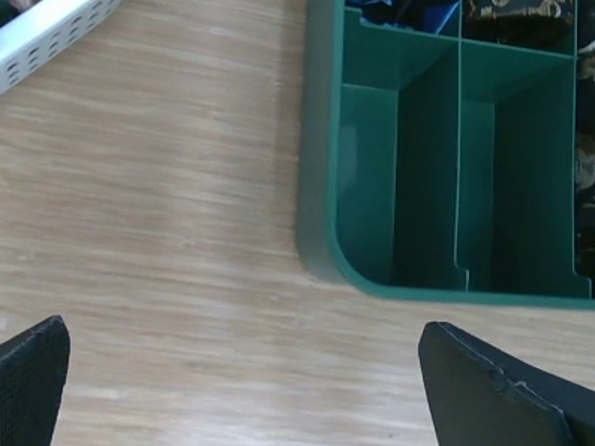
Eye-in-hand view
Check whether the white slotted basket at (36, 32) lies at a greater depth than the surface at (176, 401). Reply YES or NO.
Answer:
NO.
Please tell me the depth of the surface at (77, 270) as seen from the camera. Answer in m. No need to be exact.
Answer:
0.28
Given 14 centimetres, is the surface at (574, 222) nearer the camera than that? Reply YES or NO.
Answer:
NO.
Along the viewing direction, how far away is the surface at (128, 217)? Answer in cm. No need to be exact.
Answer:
29
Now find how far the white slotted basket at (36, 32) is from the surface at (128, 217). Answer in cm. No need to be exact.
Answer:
11
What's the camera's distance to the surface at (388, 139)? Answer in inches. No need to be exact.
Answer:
13
